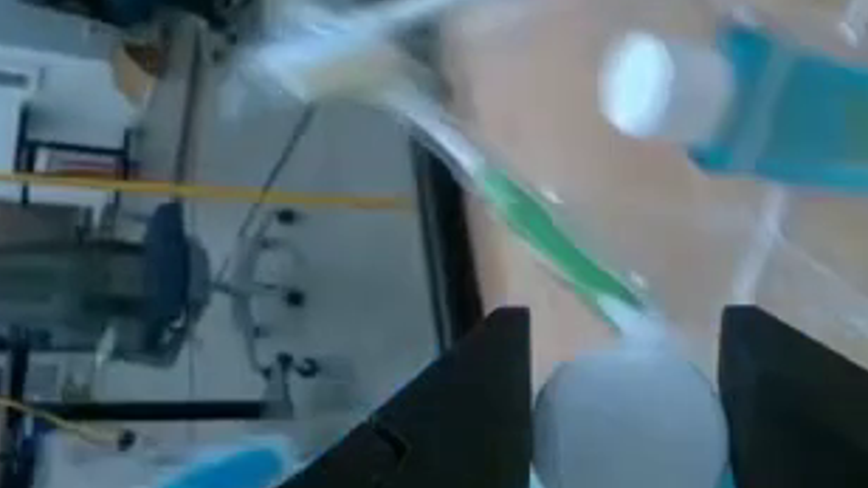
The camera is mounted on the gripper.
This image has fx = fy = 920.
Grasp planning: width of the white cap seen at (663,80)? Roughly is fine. My estimate is 0.02 meters.
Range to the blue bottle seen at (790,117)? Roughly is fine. About 0.21 meters from the camera.
